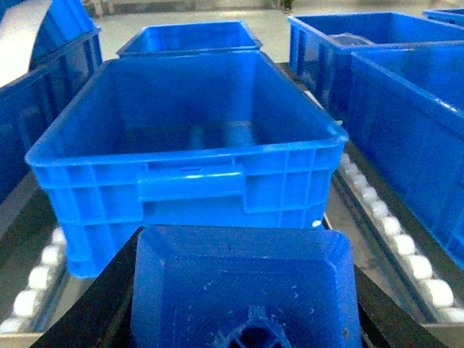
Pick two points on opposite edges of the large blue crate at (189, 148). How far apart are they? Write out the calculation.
True size ≈ 31.4 cm
Opposite edges: (40, 182), (330, 117)
Size in the image = √((330 - 40)² + (182 - 117)²) = 297 px
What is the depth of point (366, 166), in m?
0.607
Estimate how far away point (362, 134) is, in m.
0.631
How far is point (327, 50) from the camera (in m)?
0.765
